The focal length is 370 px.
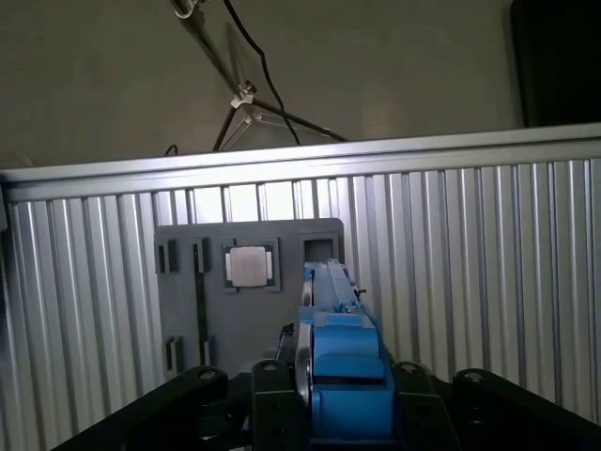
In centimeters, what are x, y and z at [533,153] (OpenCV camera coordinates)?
(25.5, -8.1, 40.1)

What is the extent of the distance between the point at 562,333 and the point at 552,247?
0.317 ft

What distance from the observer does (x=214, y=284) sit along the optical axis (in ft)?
1.321

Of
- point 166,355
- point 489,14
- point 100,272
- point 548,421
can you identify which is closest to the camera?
point 548,421

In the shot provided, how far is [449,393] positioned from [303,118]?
1.140m

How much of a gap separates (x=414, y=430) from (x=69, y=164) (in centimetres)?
44.2

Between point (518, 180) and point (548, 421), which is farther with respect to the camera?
point (518, 180)

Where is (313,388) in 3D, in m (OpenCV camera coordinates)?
(0.003, 0.041, 0.094)

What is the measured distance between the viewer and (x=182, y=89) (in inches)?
46.86

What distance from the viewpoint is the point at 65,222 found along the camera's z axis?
0.410 m

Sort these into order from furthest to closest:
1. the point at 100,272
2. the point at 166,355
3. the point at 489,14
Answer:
the point at 489,14
the point at 100,272
the point at 166,355

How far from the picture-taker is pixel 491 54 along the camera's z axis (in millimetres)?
1164

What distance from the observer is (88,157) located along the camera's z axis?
1.202 metres

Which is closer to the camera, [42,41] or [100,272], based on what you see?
[100,272]

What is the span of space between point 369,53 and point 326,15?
183 mm

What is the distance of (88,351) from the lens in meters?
0.417

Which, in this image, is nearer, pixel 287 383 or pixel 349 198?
pixel 287 383

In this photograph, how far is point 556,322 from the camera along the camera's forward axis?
1.356ft

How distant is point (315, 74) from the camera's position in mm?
1172

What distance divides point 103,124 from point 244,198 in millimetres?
1035

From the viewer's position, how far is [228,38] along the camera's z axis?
1.170 metres

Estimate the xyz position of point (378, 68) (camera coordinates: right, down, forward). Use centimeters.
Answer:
(24.5, -50.9, 117.0)

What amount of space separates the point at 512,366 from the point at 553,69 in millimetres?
1031
